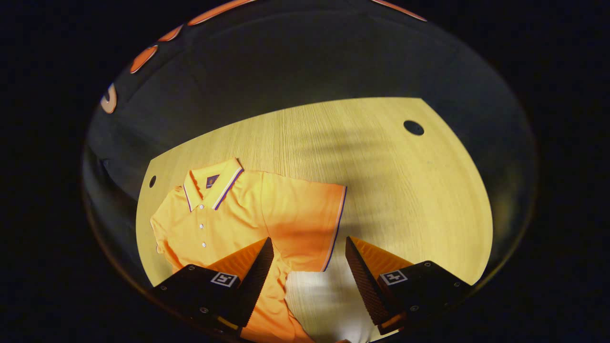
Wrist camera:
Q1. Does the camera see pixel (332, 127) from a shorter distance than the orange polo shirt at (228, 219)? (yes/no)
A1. No.

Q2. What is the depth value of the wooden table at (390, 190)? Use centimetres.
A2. 21.6

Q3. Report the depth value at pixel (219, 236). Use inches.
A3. 8.8

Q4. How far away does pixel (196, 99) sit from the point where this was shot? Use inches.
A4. 10.0

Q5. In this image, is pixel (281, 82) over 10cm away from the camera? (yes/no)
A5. Yes.

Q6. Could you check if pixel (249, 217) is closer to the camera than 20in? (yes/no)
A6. Yes.

